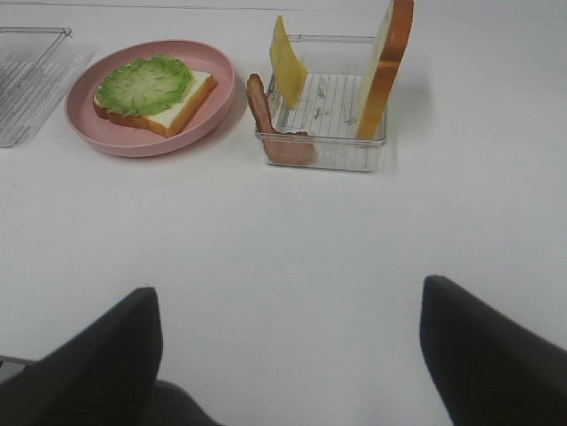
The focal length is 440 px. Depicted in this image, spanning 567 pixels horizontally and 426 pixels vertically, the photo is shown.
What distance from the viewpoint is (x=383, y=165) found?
47.3cm

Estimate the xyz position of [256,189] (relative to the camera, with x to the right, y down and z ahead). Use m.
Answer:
(-0.029, -0.008, 0.463)

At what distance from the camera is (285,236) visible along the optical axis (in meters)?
0.422

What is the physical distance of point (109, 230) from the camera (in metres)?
0.440

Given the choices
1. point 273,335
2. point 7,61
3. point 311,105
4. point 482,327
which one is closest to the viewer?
point 482,327

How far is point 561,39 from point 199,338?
59.6 cm

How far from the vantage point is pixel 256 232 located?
42.6 centimetres

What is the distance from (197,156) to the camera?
0.500 meters

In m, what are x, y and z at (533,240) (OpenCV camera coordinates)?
(0.224, 0.039, 0.401)

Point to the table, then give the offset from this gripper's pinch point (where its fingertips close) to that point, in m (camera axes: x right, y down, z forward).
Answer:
(292,223), offset (0.008, -0.006, 0.311)

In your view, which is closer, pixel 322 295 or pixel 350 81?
pixel 322 295

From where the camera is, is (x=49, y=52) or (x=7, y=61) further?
(x=7, y=61)

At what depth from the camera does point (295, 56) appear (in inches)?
22.19

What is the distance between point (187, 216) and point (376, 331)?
212 mm

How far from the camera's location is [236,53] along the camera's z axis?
628 mm

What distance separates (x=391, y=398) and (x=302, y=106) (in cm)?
34.3

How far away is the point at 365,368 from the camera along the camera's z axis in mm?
338

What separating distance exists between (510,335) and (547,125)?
490 millimetres
